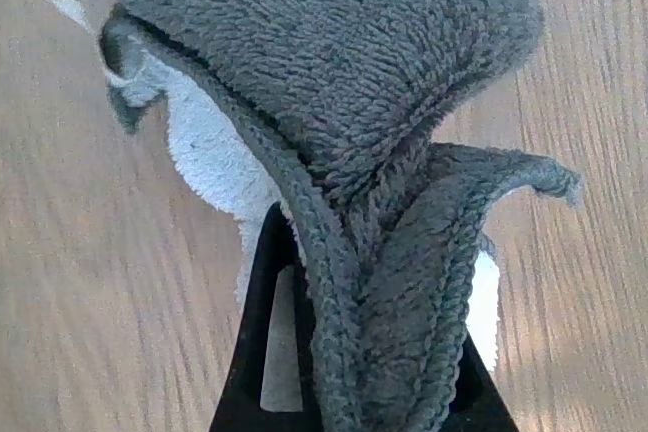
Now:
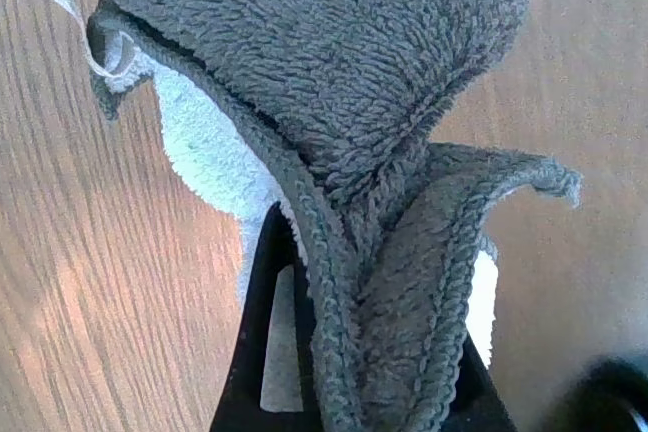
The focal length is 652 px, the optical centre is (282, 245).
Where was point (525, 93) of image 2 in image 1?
out of view
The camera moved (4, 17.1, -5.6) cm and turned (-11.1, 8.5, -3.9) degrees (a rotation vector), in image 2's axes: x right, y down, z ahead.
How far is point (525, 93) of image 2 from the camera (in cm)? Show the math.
Same point in image 1: out of view, so can't triangulate
Estimated depth ≈ 40.7 cm
